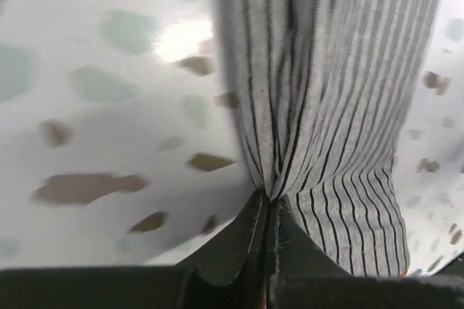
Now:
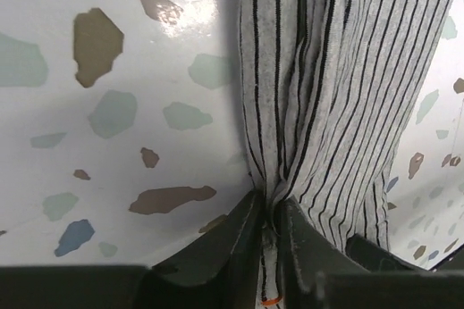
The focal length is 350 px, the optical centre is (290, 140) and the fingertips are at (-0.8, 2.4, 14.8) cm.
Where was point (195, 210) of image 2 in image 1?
[123, 204]
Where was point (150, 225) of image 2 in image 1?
[62, 219]
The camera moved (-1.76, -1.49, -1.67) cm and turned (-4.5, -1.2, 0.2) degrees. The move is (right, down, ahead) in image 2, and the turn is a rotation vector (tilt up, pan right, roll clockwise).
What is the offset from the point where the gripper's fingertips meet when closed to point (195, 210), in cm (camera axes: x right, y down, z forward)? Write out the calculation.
Match in image 1: (123, 204)
Lens distortion: small
Without the rotation = (123, 204) rotated by (4.5, 1.2, -0.2) degrees = (134, 176)
Disparity in x = 134 - 195 = -61 px
Pixels from centre = 134 - 290 = -156 px
Depth = (focal length * move right - pixels from centre * move ahead) / disparity = (350 * (-1.76) - (-156) * (-1.67)) / (-61) = (-616 - 260.52) / (-61) = -876.52 / (-61) = 14.4 cm
Right of the camera = (x - centre x) * depth / focal length = (195 - 290) * 14.4 / 350 = -3.9 cm
Down from the camera = (y - centre y) * depth / focal length = (210 - 140) * 14.4 / 350 = 2.9 cm
From the fingertips = (right, down, depth) - fingertips = (-3.9, 2.9, 14.4) - (-0.8, 2.4, 14.8) = (-3.1, 0.5, -0.4) cm
Is that point where the fingertips would close? maybe
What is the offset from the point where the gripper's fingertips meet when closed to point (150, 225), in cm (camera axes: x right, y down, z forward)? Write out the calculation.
Match in image 1: (62, 219)
Lens distortion: small
Without the rotation = (62, 219) rotated by (4.5, 1.2, -0.2) degrees = (76, 190)
Disparity in x = 76 - 150 = -74 px
Pixels from centre = 76 - 290 = -214 px
Depth = (focal length * move right - pixels from centre * move ahead) / disparity = (350 * (-1.76) - (-214) * (-1.67)) / (-74) = (-616 - 357.38) / (-74) = -973.38 / (-74) = 13.2 cm
Right of the camera = (x - centre x) * depth / focal length = (150 - 290) * 13.2 / 350 = -5.3 cm
Down from the camera = (y - centre y) * depth / focal length = (225 - 140) * 13.2 / 350 = 3.2 cm
From the fingertips = (right, down, depth) - fingertips = (-5.3, 3.2, 13.2) - (-0.8, 2.4, 14.8) = (-4.5, 0.8, -1.6) cm
Is that point where the fingertips would close? maybe
